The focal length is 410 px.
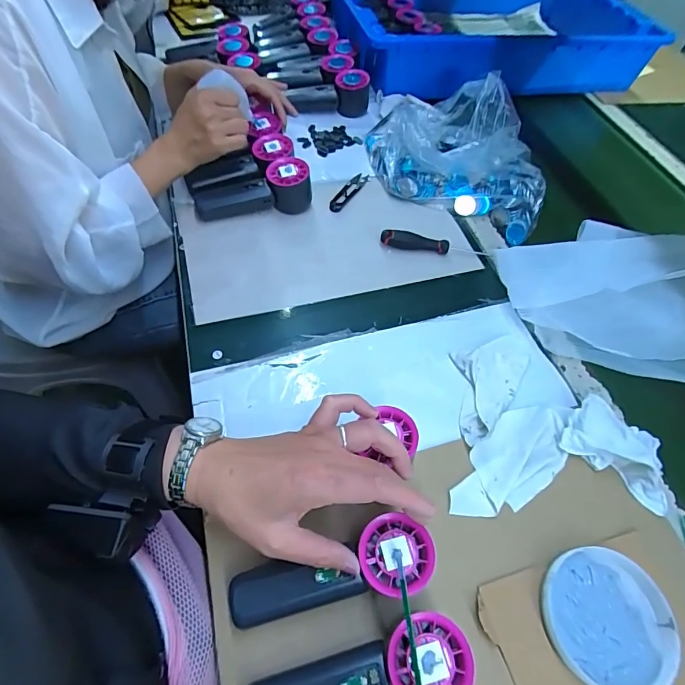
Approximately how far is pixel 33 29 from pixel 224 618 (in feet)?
1.700

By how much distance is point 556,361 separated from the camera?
0.481 metres

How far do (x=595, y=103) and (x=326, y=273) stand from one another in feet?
2.418

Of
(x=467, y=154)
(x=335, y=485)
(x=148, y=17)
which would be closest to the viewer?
(x=335, y=485)

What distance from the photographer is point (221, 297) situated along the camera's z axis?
0.490m

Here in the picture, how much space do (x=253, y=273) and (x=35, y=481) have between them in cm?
31.0

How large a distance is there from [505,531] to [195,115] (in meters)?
0.546

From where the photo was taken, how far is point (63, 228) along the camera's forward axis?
1.398ft

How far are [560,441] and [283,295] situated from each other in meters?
0.344

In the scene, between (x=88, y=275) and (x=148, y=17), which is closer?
(x=88, y=275)

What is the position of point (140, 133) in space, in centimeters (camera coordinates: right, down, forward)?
(-26.2, -27.1, 53.3)

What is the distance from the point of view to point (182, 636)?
34.6cm

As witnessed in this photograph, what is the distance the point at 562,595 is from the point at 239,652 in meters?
0.264

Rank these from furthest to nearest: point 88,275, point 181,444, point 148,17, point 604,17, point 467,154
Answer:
1. point 604,17
2. point 148,17
3. point 467,154
4. point 88,275
5. point 181,444

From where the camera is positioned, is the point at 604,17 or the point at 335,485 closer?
the point at 335,485

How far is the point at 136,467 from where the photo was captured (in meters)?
0.291

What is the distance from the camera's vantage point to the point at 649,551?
0.372 m

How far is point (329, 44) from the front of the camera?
75.6cm

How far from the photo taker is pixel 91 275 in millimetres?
483

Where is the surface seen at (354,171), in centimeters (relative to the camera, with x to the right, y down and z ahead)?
(1.9, -26.5, 63.5)

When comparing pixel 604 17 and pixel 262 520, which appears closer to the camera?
pixel 262 520

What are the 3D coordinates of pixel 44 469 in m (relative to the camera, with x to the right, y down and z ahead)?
(-0.216, 0.092, 0.298)

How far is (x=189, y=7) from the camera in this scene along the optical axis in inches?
36.82
